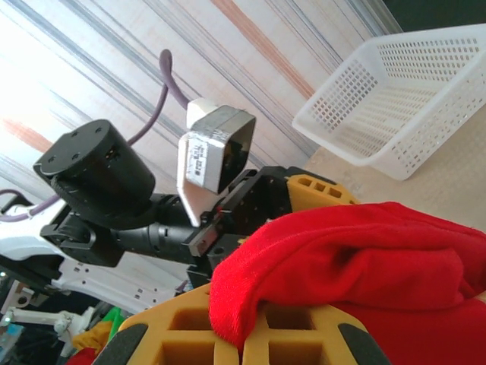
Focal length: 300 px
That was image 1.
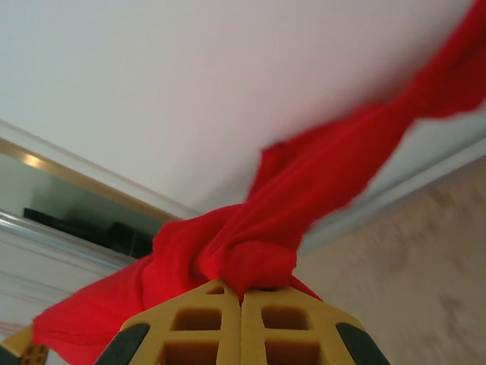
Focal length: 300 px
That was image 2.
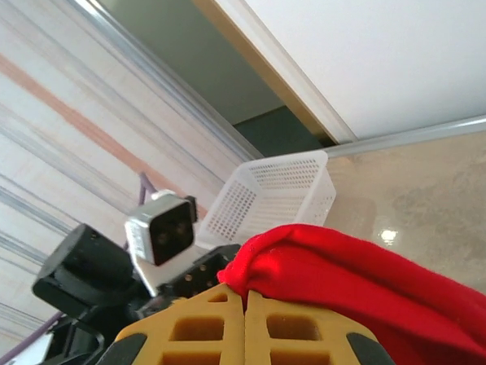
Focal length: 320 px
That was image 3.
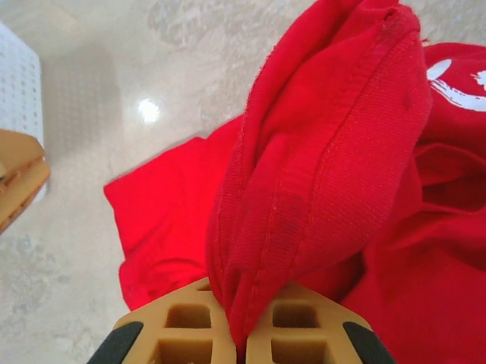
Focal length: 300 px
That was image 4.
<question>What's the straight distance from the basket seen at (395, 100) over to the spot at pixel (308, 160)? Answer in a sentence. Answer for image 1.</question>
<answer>The distance of the basket seen at (395, 100) from the spot at pixel (308, 160) is about 9.5in.</answer>
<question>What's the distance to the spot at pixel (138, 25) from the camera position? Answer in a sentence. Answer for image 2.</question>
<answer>The camera sees the spot at pixel (138, 25) at a depth of 18.3in.</answer>
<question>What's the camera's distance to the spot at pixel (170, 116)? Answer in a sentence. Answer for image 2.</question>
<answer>The distance from the camera to the spot at pixel (170, 116) is 23.6in.</answer>
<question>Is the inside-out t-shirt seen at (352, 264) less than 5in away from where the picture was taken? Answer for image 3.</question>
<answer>Yes.</answer>
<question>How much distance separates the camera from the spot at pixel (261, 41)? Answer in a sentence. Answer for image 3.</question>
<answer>The distance between the lens and the spot at pixel (261, 41) is 29.2in.</answer>
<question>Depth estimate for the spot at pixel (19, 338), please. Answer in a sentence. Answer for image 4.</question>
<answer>The estimated depth of the spot at pixel (19, 338) from the camera is 14.2in.</answer>
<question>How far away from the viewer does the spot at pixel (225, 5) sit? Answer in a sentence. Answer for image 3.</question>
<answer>The spot at pixel (225, 5) is at a depth of 27.6in.</answer>
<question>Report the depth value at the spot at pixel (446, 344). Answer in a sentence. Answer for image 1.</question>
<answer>The distance between the camera and the spot at pixel (446, 344) comes out to 3.4in.</answer>
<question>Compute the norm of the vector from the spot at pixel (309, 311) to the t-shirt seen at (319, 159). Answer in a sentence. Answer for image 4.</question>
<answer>The real-world distance between the spot at pixel (309, 311) and the t-shirt seen at (319, 159) is approximately 1.4in.</answer>
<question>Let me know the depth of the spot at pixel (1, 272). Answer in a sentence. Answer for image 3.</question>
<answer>Looking through the camera, the spot at pixel (1, 272) is about 26.0in away.</answer>
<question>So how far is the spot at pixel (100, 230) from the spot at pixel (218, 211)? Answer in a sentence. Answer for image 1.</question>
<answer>The actual distance between the spot at pixel (100, 230) and the spot at pixel (218, 211) is close to 4.8in.</answer>
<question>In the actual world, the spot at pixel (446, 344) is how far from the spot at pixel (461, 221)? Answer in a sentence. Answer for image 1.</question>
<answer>The segment joining the spot at pixel (446, 344) and the spot at pixel (461, 221) has a length of 14.9in.</answer>
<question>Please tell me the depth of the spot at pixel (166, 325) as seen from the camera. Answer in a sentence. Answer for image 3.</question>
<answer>The estimated depth of the spot at pixel (166, 325) from the camera is 2.5in.</answer>
